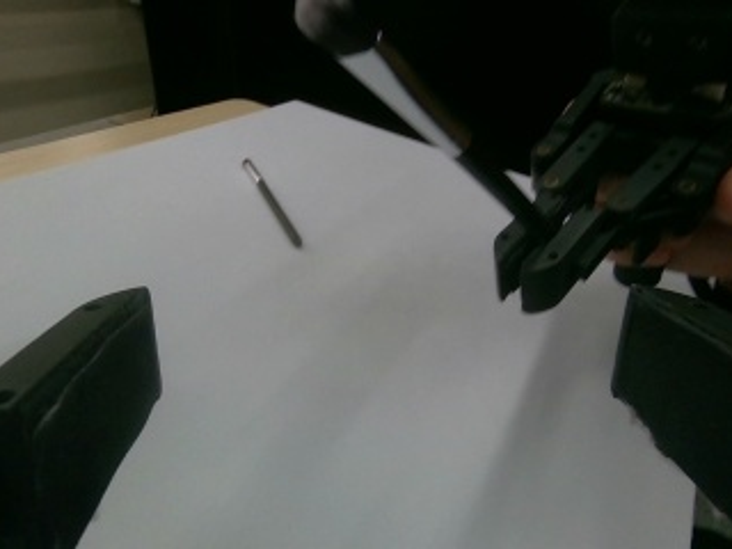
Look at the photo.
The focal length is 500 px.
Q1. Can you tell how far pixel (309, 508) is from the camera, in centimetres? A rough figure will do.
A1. About 20cm.

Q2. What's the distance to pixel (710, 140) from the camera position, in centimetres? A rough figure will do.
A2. About 19cm.

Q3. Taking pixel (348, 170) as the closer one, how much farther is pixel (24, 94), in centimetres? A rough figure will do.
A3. About 88cm.

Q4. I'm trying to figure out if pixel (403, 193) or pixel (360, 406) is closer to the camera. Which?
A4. Pixel (360, 406).

